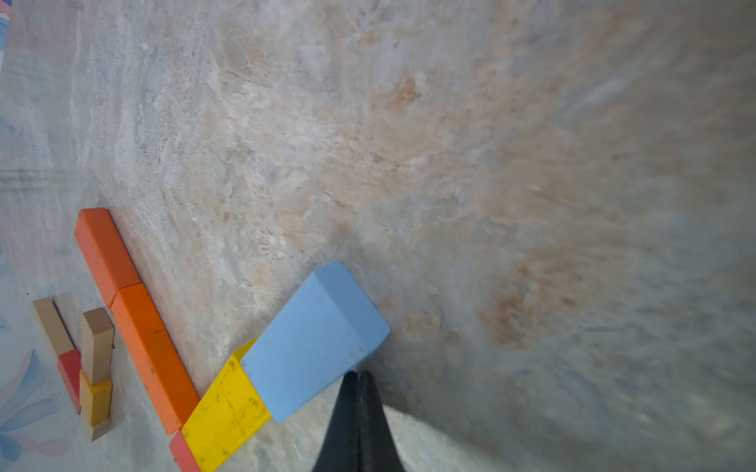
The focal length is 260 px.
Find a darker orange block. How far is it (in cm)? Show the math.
Pixel: (174, 397)
Opposite edges: (136, 366), (174, 347)
Size in pixels = √((174 - 136)² + (366 - 347)²) = 42 px
True size ≈ 2.7 cm
Depth = focal length × true size / size in pixels = 260 × 2.7 / 42 = 16.7 cm
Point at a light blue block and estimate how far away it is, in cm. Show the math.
Pixel: (329, 328)
Opposite edges: (283, 308), (336, 379)
Size in pixels = √((336 - 283)² + (379 - 308)²) = 89 px
True size ≈ 2.8 cm
Depth = focal length × true size / size in pixels = 260 × 2.8 / 89 = 8.2 cm
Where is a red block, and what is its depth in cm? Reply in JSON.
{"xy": [69, 361], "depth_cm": 29.2}
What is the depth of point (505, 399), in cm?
7.5
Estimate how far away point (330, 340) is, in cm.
8.3
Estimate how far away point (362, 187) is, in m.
0.09
